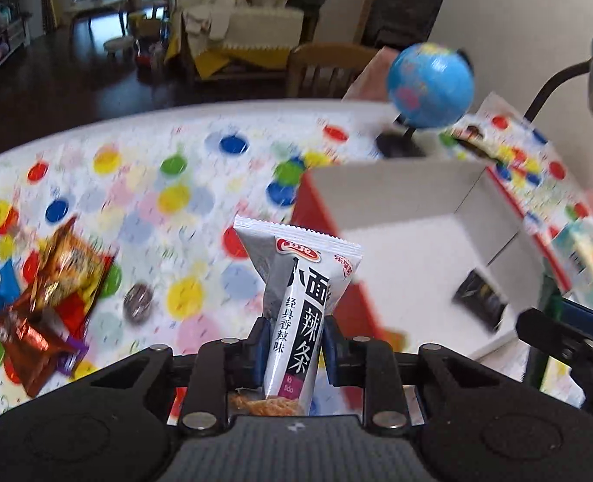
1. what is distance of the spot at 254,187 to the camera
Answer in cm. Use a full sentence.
Looking through the camera, the spot at 254,187 is about 43.2cm away.
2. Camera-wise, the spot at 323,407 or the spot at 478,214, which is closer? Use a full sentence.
In this photo, of the spot at 323,407 and the spot at 478,214, the one closer to the camera is the spot at 323,407.
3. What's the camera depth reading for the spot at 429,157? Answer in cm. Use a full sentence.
The camera sees the spot at 429,157 at a depth of 55.6cm.
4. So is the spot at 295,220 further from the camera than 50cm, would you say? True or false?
False.
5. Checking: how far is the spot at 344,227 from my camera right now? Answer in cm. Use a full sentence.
The spot at 344,227 appears at a camera distance of 40.1cm.
